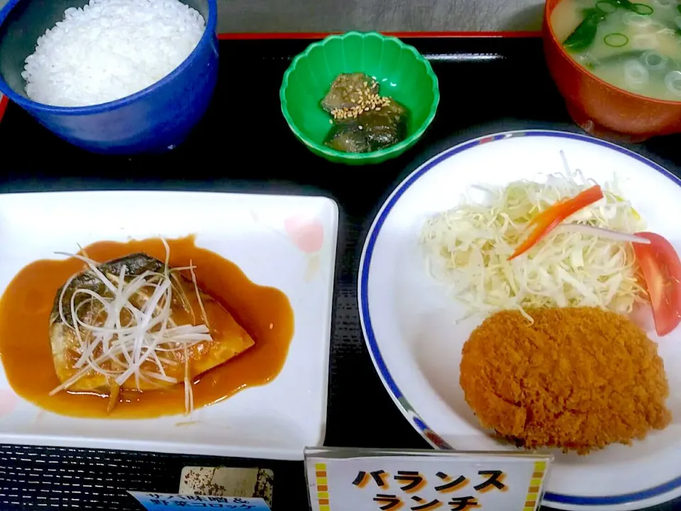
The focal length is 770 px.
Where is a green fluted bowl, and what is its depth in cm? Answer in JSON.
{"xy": [366, 60], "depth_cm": 47.6}
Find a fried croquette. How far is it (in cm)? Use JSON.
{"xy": [565, 378], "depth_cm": 33.9}
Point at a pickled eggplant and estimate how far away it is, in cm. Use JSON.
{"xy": [362, 116], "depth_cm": 44.9}
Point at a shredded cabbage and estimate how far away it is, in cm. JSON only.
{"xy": [547, 263], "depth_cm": 39.5}
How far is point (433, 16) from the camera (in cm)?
51.8
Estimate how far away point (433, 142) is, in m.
0.454
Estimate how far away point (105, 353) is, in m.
0.386
